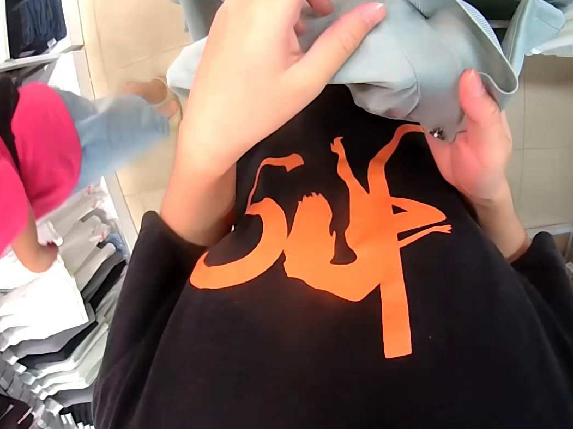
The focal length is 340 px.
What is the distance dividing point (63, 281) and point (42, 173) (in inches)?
25.55

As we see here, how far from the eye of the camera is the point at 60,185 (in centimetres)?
57.5

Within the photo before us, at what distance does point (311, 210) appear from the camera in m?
0.250

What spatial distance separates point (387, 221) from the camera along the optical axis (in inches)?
9.34

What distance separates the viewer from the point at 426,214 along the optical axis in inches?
8.72

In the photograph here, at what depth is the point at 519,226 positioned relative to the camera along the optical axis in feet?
0.867

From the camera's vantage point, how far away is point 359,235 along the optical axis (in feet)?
0.795

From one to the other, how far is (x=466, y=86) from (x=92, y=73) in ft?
5.588

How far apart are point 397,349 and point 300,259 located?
0.084m

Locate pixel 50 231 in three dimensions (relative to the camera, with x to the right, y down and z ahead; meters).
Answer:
(-0.829, 0.049, 0.974)

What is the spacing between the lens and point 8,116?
473 mm

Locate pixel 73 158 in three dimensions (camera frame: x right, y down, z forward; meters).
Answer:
(-0.444, -0.120, 0.597)

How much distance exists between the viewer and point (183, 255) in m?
0.271

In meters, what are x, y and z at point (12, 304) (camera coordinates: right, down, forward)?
(-1.008, 0.309, 0.896)

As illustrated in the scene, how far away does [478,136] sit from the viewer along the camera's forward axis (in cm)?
15.2
